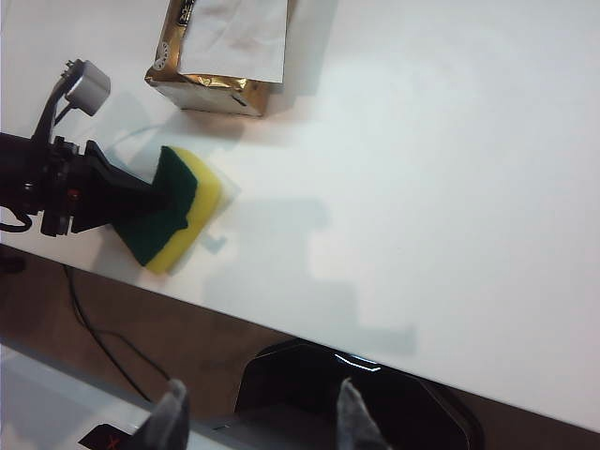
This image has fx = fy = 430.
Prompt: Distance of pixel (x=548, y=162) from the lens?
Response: 11.3 in.

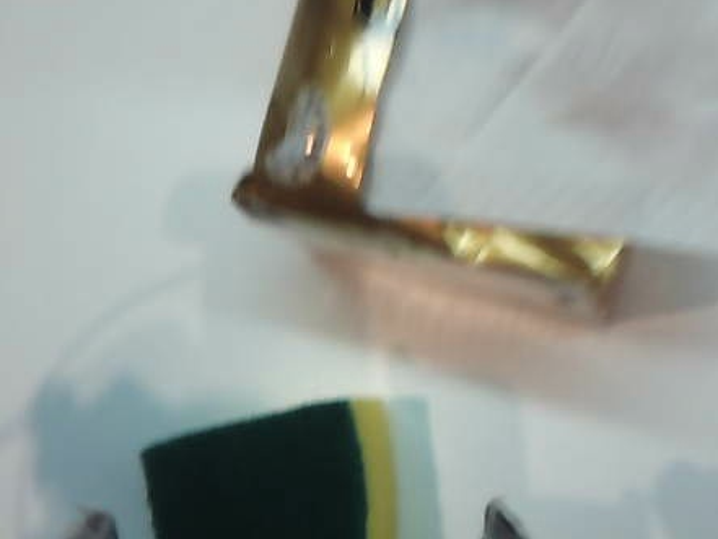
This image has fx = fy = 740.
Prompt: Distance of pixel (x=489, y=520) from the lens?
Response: 8.3 in.

